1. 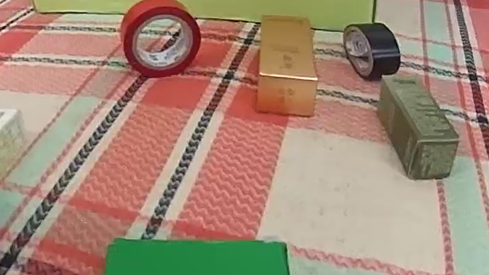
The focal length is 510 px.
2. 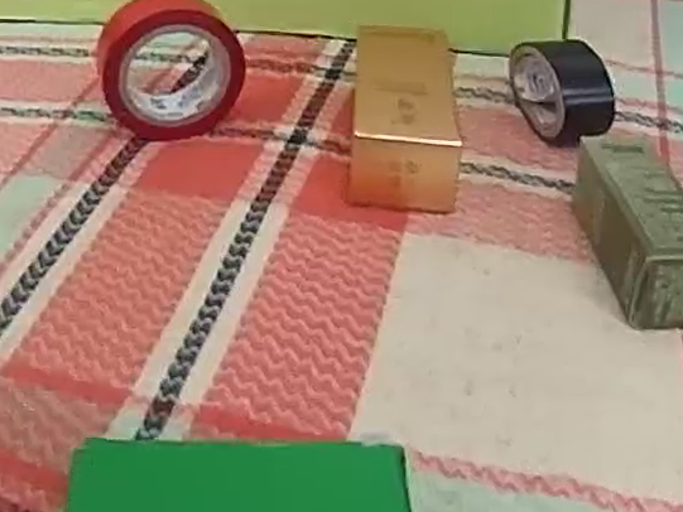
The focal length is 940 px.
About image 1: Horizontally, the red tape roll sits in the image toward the left.
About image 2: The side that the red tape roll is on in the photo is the left.
